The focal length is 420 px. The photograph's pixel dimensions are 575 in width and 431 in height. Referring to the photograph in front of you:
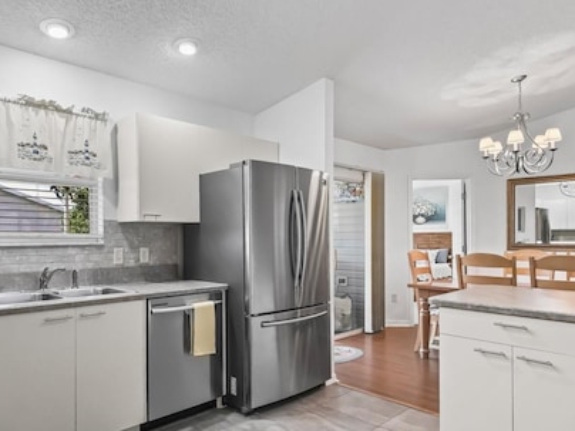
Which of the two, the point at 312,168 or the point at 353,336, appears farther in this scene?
the point at 353,336

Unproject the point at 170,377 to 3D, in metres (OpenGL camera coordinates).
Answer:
(-0.76, -1.05, -2.58)

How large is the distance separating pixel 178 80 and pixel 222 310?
1.84 metres

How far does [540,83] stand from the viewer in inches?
166

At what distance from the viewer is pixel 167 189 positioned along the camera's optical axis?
3.04 m

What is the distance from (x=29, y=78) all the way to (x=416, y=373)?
3897 mm

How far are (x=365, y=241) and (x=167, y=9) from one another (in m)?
3.98

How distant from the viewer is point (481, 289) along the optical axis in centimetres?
281

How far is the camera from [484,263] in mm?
3754

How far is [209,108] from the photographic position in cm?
383

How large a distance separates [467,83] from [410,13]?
1463 mm

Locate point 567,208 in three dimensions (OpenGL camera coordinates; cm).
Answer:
(314, 5, -526)

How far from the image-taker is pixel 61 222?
9.32 ft

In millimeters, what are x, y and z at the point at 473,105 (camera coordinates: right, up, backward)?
(1858, 1093, -4692)

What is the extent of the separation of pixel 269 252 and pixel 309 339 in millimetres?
800

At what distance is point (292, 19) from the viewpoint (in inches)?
109

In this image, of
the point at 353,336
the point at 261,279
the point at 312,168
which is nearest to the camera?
the point at 261,279

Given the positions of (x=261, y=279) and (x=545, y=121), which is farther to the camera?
(x=545, y=121)

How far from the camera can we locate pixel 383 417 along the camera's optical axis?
2.90m

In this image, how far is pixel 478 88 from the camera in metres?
4.22

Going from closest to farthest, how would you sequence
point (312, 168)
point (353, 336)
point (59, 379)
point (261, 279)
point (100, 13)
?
point (59, 379) < point (100, 13) < point (261, 279) < point (312, 168) < point (353, 336)

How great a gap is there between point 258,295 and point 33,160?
175cm
